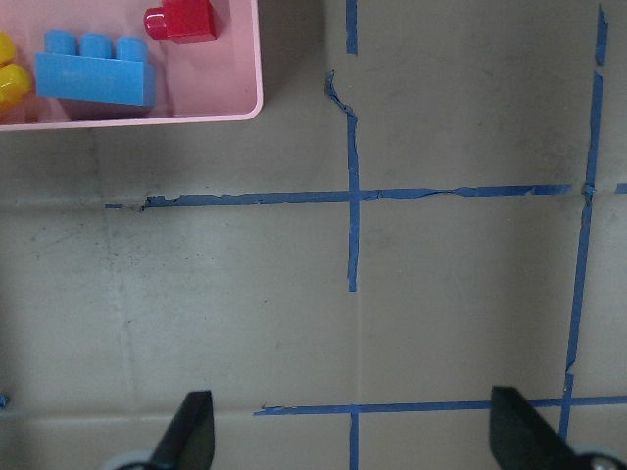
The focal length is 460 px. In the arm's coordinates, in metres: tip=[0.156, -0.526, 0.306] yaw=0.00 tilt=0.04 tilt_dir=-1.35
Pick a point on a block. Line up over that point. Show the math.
Block: at (72, 70)
Spot straight below the gripper: (325, 247)
Offset right in the image ≈ -0.218 m
Offset up in the image ≈ 0.172 m
Image right, in the arm's axes = (cos(yaw), sin(yaw)) = (cos(0.00), sin(0.00)) = (1.000, 0.000)
Image up, in the arm's axes = (-sin(yaw), cos(yaw)) = (0.000, 1.000)
Move = offset right * image right + offset up * image up = -0.218 * (1.000, 0.000) + 0.172 * (0.000, 1.000) = (-0.218, 0.172) m
Target = tip + move = (0.156, -0.526) + (-0.218, 0.172) = (-0.062, -0.354) m
Distance to move = sqrt((-0.218)^2 + 0.172^2) = 0.278 m
Already lined up (within 0.02 m)? 0.278 >= 0.02, so no
